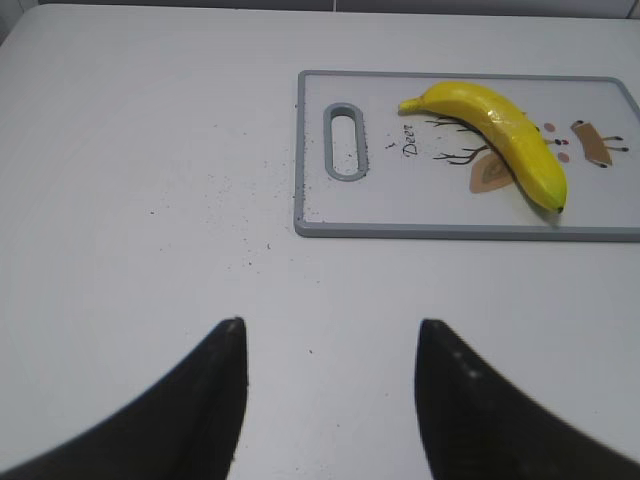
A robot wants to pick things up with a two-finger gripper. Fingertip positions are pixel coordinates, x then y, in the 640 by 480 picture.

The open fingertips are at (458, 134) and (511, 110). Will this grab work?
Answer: Yes

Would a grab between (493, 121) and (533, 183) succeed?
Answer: No

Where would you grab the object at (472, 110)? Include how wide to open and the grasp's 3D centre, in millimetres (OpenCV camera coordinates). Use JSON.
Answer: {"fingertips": [[477, 168], [544, 134]], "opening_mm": 87, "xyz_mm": [179, -71, 466]}

